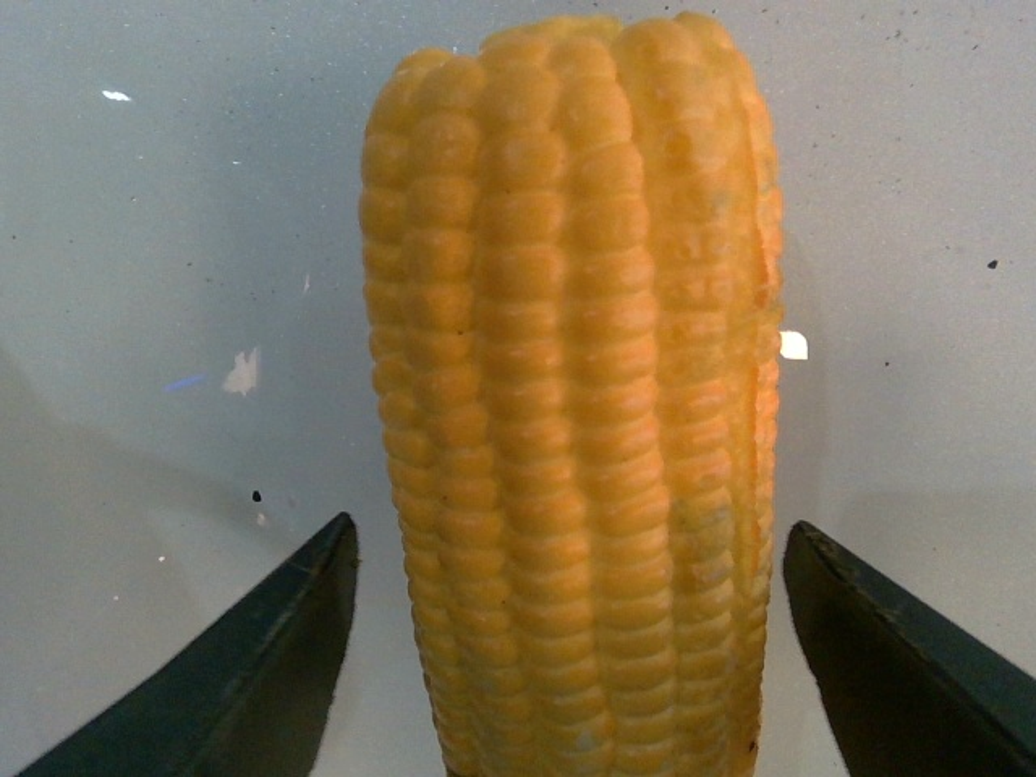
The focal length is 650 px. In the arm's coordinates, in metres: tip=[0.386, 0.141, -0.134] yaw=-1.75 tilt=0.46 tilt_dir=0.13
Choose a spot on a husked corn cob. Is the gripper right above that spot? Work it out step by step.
Husked corn cob: pixel (575, 405)
Where the gripper would land: (568, 540)
Error right in the picture ≈ 0.002 m
Error up in the picture ≈ 0.025 m
Picture right, in the arm's axes = (cos(yaw), sin(yaw)) = (cos(-1.75), sin(-1.75)) = (-0.178, -0.984)
Picture up, in the arm's axes = (-sin(yaw), cos(yaw)) = (0.984, -0.178)
Move = error right * picture right + error up * picture up = 0.002 * (-0.178, -0.984) + 0.025 * (0.984, -0.178) = (0.024, -0.006) m
New position = tip + move = (0.386, 0.141) + (0.024, -0.006) = (0.410, 0.135) m
Distance to move = sqrt(0.024^2 + (-0.006)^2) = 0.025 m
Lined up (within 0.02 m)? 0.025 >= 0.02, so no
